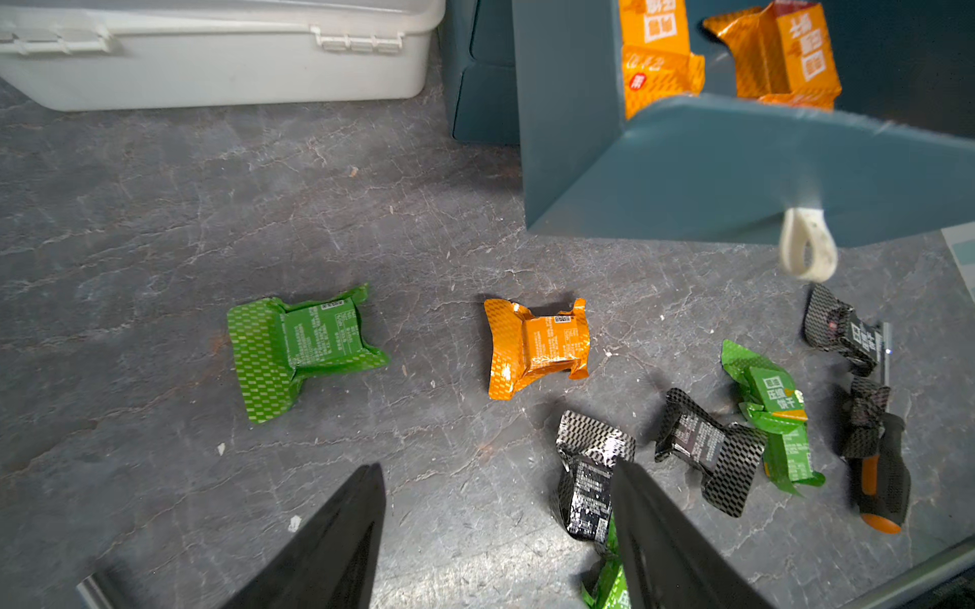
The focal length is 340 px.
Q1. To tow the orange cookie at (535, 345) farther from the green cookie at (302, 347), which way should the robot drag it, left or right?
A1. Right

Q2. Would sliding the green cookie at (302, 347) a little leftward in the image bring it nearer to the orange cookie at (535, 345)?
A2. No

